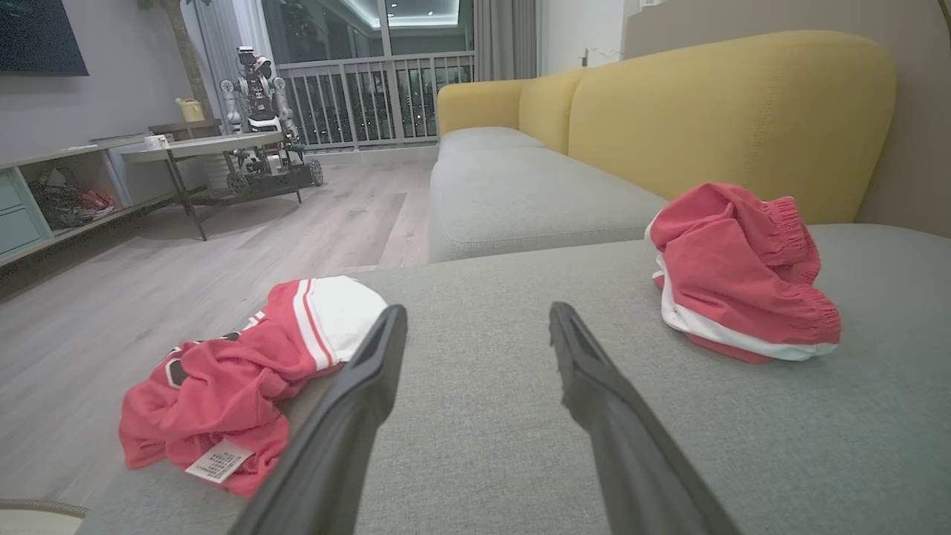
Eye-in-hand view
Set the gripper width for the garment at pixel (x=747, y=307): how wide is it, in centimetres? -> about 14.4 cm
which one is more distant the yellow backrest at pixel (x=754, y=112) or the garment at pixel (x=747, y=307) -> the yellow backrest
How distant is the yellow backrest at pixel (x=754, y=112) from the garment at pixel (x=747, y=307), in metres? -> about 0.559 m
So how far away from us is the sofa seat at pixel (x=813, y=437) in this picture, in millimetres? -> about 227 mm
